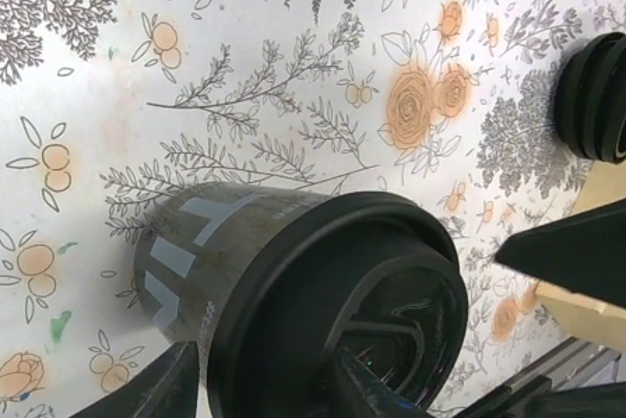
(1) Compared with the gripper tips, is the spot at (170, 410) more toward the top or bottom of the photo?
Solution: The spot at (170, 410) is nearer the bottom of the photo than the gripper tips.
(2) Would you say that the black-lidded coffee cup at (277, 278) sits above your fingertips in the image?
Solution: Yes.
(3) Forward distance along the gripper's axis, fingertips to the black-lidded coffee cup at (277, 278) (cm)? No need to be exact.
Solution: Still 1 cm.
